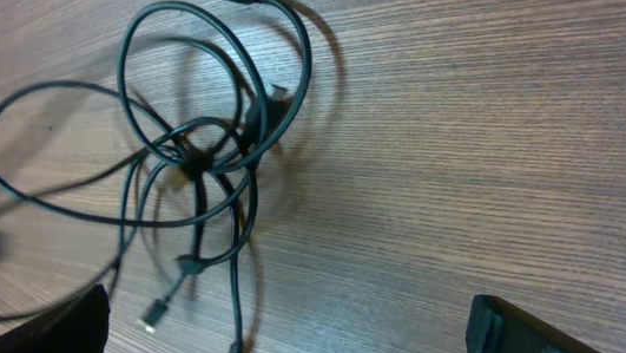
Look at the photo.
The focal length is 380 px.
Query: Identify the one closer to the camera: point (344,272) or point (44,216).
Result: Point (344,272) sits closer.
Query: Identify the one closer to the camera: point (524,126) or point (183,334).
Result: Point (524,126) sits closer.
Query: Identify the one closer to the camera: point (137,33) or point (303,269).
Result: Point (303,269) sits closer.
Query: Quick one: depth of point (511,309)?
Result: Somewhere near 85 millimeters.
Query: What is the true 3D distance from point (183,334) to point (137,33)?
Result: Roughly 273 millimeters in a straight line.
